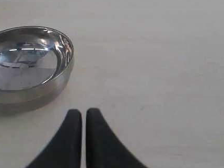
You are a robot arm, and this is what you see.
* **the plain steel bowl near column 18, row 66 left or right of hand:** left
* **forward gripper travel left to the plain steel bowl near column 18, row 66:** 0.26 m
